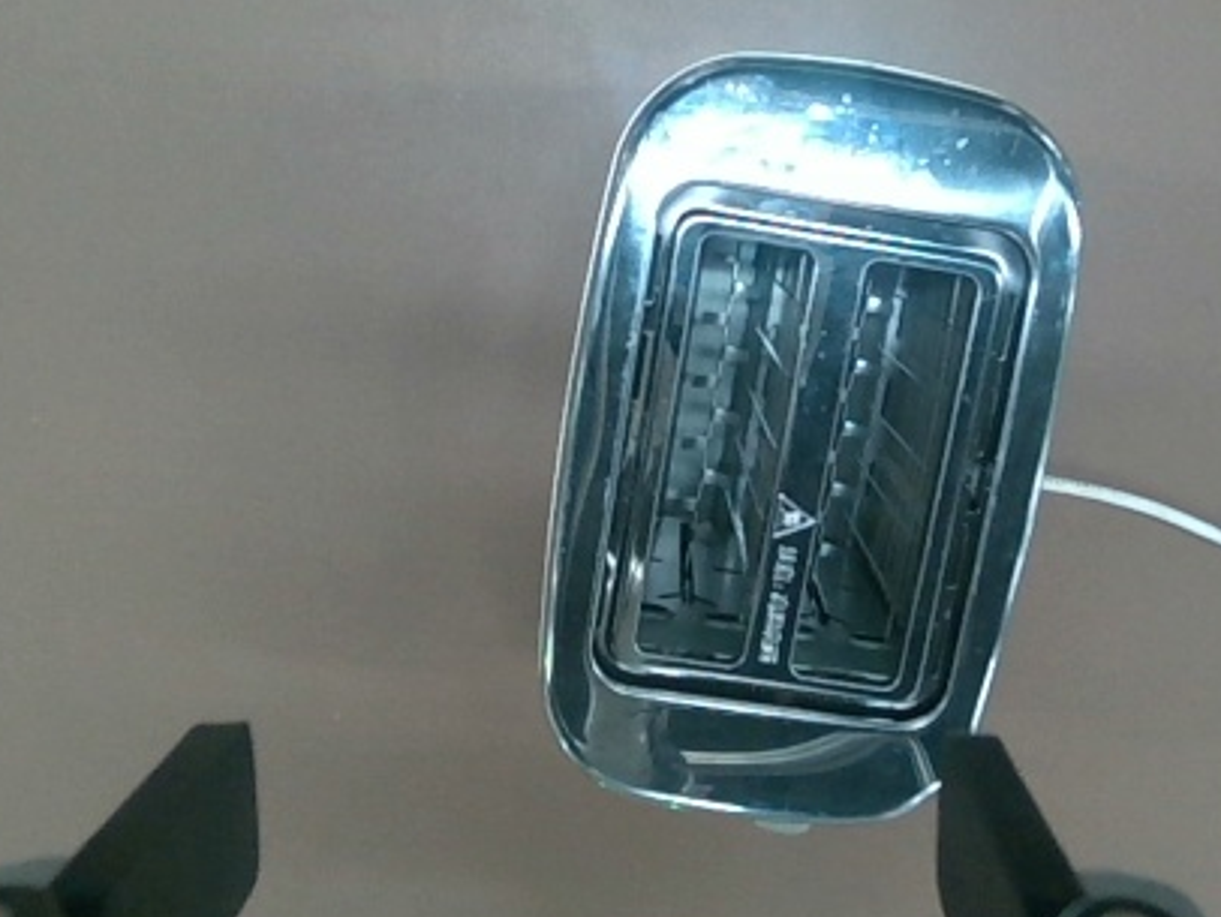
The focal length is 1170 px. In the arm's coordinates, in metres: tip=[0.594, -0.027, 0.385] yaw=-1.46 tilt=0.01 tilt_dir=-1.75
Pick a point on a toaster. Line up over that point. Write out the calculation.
Toaster: at (813, 425)
Where the gripper would land: (638, 447)
Gap right in the image ≈ 0.055 m
Gap up in the image ≈ 0.006 m
Image right, in the arm's axes = (cos(yaw), sin(yaw)) = (cos(-1.46), sin(-1.46)) = (0.111, -0.994)
Image up, in the arm's axes = (-sin(yaw), cos(yaw)) = (0.994, 0.111)
Move = gap right × image right + gap up × image up = 0.055 × (0.111, -0.994) + 0.006 × (0.994, 0.111) = (0.012, -0.054) m
Goal = tip + move = (0.594, -0.027) + (0.012, -0.054) = (0.606, -0.081) m
Length of the move = √(0.012² + (-0.054)²) = 0.055 m
Lined up before moving (within 0.02 m)? 0.055 ≥ 0.02, so no
